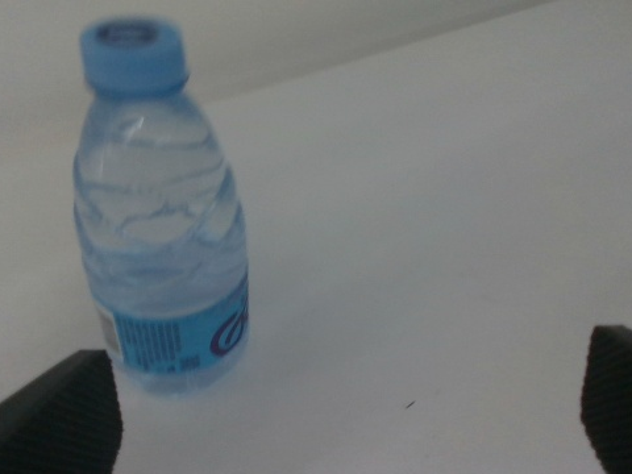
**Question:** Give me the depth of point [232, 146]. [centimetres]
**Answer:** roughly 45.1 centimetres

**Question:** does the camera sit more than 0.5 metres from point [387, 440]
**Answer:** no

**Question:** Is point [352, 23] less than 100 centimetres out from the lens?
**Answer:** yes

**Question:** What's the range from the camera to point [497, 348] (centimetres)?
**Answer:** roughly 31.4 centimetres

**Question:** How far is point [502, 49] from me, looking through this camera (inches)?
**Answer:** roughly 23.6 inches

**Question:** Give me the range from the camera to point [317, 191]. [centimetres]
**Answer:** roughly 41.0 centimetres

